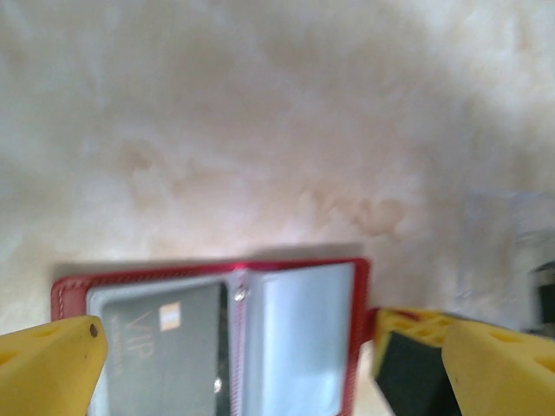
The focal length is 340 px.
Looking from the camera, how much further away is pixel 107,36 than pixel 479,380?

5.4 centimetres

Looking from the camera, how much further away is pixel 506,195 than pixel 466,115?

3.8 centimetres

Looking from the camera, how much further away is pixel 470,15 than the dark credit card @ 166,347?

8.7 centimetres

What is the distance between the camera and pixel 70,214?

13.5 centimetres

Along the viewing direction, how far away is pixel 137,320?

14.0 centimetres

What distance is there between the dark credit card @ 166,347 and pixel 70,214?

6.8 centimetres

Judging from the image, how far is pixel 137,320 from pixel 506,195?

29.5 centimetres

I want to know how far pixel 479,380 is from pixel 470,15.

25.1 centimetres

